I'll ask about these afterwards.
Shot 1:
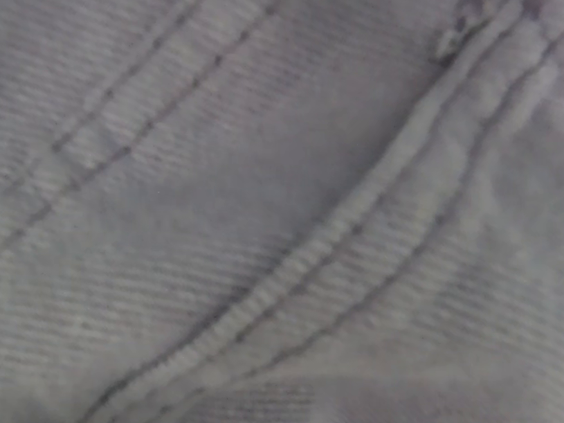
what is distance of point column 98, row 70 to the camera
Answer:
64 millimeters
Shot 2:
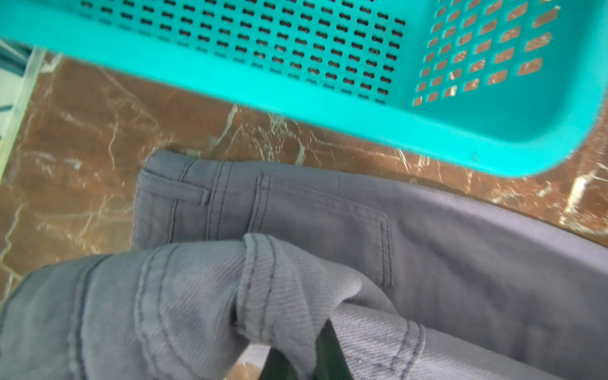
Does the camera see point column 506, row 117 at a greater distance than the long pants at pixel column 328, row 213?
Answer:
no
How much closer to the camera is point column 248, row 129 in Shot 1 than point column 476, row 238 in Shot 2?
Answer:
124 millimeters
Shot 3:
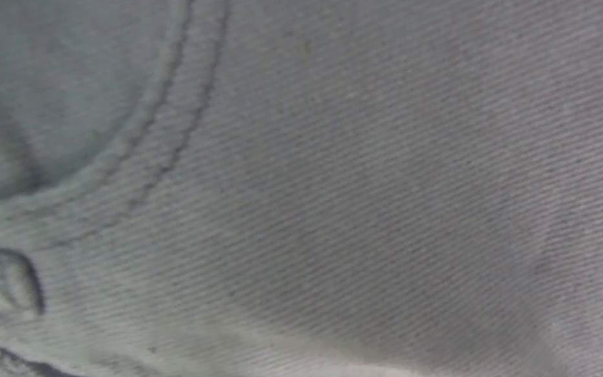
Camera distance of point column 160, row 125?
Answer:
102 millimeters
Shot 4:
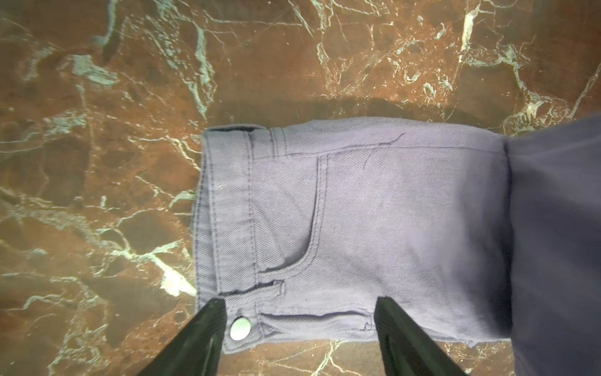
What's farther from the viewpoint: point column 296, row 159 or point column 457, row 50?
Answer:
point column 457, row 50
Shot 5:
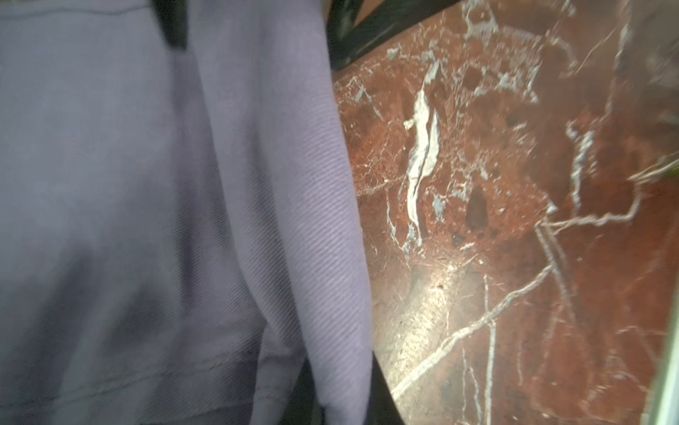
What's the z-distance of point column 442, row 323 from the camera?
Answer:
136 millimeters
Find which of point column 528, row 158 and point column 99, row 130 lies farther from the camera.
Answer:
point column 528, row 158
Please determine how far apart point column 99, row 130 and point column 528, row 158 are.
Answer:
259 millimeters
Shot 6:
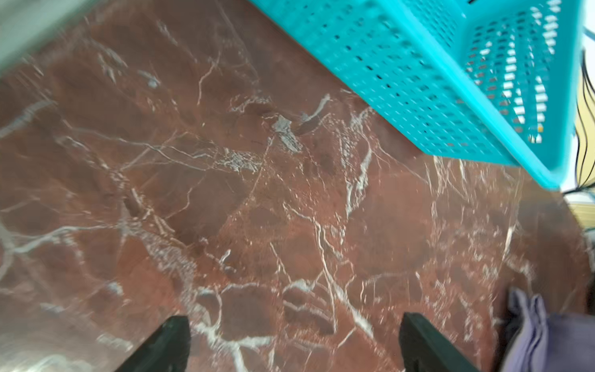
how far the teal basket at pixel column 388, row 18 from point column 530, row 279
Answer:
435 millimeters
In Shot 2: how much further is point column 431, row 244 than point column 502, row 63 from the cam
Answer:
81 millimeters
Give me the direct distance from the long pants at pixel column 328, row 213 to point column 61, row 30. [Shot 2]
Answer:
173 millimeters
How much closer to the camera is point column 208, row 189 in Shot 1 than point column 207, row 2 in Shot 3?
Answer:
24 millimeters
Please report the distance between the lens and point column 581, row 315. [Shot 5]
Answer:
142 millimeters
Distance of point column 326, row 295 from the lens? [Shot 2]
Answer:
90 millimeters
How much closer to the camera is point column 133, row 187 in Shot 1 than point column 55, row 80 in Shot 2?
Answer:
108 millimeters
